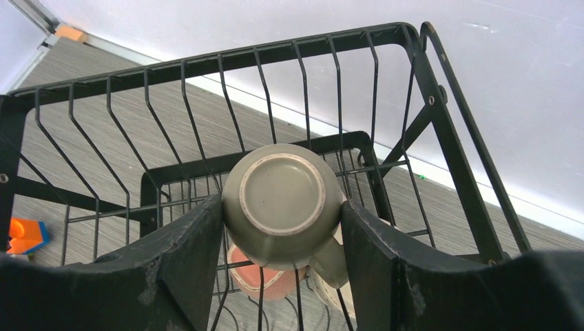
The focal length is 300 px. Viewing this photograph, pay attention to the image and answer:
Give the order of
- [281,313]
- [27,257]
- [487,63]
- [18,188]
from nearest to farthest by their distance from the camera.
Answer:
[18,188] → [487,63] → [281,313] → [27,257]

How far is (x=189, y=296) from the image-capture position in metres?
0.09

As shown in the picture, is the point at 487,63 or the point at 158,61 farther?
the point at 158,61

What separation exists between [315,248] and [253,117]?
34.7 centimetres

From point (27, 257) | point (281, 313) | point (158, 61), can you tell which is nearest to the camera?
point (281, 313)

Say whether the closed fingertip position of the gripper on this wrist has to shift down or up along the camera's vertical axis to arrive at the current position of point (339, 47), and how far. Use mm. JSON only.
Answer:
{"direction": "up", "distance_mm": 93}

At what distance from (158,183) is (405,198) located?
0.32m

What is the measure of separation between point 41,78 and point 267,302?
535 millimetres

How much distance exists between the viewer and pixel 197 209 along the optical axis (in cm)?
12.4

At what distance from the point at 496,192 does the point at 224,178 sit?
339mm

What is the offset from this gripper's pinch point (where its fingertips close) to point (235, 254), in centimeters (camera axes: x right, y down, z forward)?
(-4.3, 5.7, 11.1)

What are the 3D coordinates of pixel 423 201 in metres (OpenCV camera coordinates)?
(0.179, 0.042, 0.394)

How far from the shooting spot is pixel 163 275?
0.236ft

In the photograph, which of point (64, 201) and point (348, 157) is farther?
point (348, 157)

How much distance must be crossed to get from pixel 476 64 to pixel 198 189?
1.128 ft

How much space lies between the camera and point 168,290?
0.07 m

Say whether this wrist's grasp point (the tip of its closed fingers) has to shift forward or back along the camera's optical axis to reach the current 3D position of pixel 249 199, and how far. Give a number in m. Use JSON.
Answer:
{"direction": "back", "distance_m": 0.022}

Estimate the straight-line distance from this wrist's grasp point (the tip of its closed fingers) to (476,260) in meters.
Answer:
0.11

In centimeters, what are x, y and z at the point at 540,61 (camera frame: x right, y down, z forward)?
(19.2, -8.2, 22.5)

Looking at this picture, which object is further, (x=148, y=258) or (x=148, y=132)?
(x=148, y=132)

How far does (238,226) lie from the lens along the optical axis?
0.428ft

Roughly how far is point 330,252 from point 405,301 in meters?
0.07

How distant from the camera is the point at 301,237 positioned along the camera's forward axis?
0.13 meters

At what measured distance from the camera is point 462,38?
236 millimetres

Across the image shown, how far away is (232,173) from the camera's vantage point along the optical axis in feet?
0.46

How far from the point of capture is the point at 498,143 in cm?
32.2

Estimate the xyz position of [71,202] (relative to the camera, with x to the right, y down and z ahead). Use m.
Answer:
(-0.162, 0.025, 0.220)
